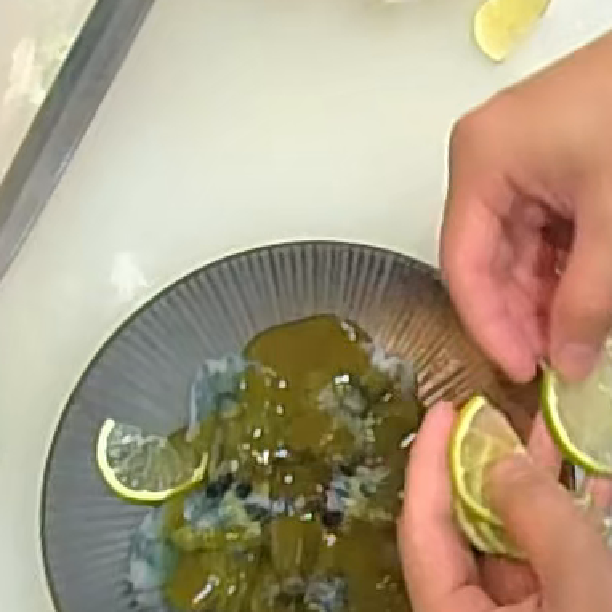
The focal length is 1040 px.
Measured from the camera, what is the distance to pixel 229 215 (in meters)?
0.465

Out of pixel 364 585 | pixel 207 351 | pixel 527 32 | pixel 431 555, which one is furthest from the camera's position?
pixel 527 32

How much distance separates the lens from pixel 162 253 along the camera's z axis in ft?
1.522

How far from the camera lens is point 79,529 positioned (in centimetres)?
41.1

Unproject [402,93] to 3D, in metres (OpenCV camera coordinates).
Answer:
(0.045, -0.098, 0.475)

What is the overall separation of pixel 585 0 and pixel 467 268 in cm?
20.9

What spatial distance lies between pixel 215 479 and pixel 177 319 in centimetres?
6.9

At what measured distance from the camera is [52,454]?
0.419 meters

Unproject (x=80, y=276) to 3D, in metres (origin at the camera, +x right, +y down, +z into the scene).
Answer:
(-0.096, -0.013, 0.464)

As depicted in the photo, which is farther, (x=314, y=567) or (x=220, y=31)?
(x=220, y=31)

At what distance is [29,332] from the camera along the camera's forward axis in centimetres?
45.8

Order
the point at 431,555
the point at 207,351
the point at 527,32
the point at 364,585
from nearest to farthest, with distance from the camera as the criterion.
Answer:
the point at 431,555 → the point at 364,585 → the point at 207,351 → the point at 527,32

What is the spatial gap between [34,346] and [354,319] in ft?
0.451

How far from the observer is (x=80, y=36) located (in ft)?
1.686

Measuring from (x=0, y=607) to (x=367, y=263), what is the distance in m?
0.196

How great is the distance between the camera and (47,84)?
1.660 ft

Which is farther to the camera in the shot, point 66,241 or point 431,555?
point 66,241

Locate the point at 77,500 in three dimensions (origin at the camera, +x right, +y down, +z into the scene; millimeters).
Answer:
(-87, 75, 414)

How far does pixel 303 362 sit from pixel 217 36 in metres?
0.174

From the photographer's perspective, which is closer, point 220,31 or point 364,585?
point 364,585

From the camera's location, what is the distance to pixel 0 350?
45.4cm

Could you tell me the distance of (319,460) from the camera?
0.404 meters

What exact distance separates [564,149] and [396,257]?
12.7 centimetres
